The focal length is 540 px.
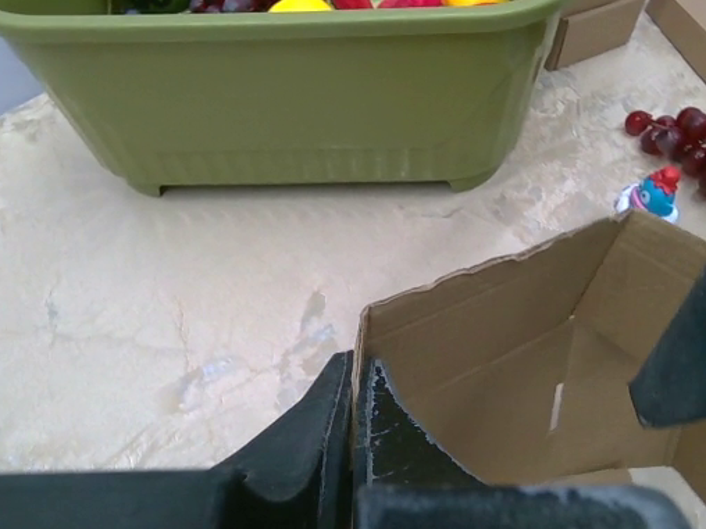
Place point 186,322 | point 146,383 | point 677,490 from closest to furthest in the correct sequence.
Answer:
1. point 677,490
2. point 146,383
3. point 186,322

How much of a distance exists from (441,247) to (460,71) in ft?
0.434

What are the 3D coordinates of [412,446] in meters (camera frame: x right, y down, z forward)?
(0.009, 0.029, 0.084)

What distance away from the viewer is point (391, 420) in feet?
0.318

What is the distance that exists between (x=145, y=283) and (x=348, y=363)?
0.307 meters

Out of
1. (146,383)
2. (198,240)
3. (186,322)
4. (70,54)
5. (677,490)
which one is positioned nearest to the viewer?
(677,490)

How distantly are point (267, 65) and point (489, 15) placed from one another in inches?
5.06

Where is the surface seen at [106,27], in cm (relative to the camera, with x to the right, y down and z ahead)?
(-13.2, -12.8, 30.2)

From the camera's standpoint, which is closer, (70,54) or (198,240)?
(70,54)

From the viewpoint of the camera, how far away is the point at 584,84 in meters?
0.496

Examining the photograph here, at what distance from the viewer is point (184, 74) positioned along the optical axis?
33.1 centimetres

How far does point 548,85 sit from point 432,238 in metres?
0.211

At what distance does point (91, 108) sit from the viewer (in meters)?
0.364

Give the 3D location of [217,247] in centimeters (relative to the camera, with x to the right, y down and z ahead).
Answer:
(-10.2, -1.2, 41.9)

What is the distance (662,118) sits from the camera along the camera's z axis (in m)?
0.437

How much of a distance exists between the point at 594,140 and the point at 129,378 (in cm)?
40.8

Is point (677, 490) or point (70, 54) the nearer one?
point (677, 490)

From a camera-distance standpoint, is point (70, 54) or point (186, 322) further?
point (186, 322)

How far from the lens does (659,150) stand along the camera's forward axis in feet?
1.424

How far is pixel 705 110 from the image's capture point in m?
0.466

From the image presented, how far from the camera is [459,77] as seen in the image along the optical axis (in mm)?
323

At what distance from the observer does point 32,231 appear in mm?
442

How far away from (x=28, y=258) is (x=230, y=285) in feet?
0.530
